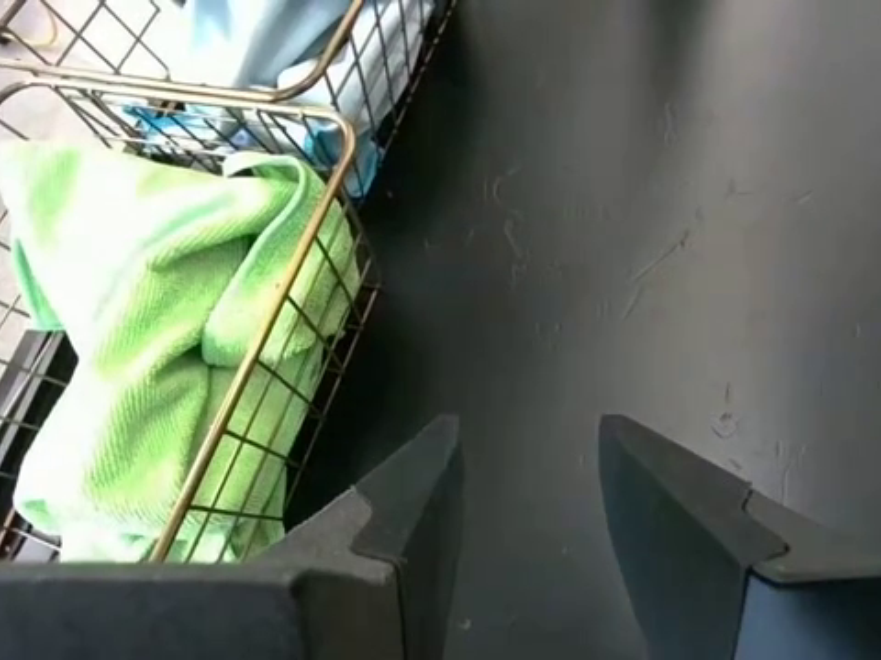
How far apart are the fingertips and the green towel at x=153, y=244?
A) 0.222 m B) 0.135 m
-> A
